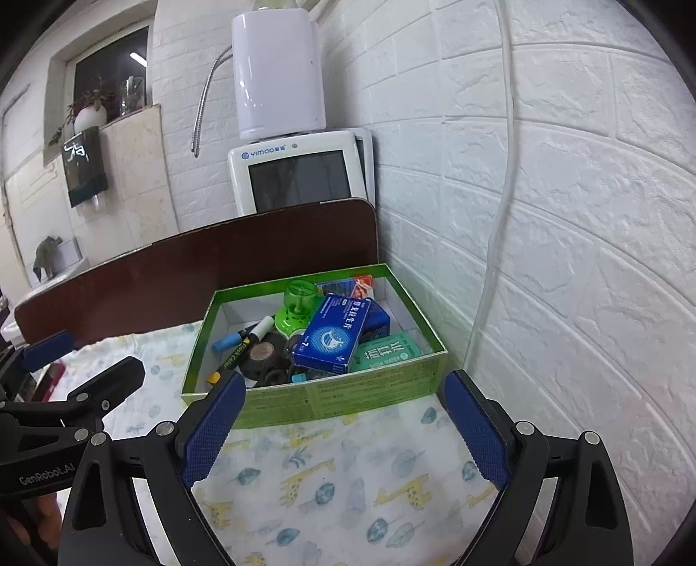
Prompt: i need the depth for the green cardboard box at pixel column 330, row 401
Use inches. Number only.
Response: 10.1

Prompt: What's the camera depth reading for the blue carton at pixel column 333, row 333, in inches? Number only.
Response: 11.0

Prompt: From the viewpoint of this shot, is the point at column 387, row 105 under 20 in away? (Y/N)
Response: Y

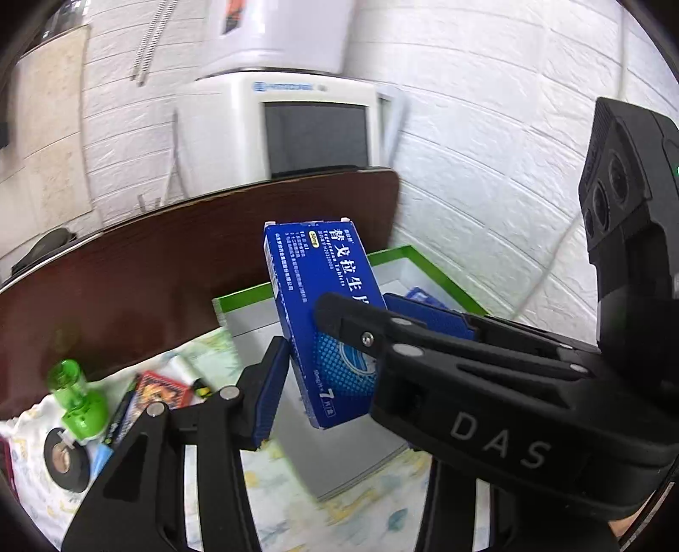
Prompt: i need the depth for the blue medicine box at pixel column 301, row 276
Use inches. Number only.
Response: 5.1

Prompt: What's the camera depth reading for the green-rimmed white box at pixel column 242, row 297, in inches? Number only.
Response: 10.1

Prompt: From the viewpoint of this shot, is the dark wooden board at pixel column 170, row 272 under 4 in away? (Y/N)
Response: N

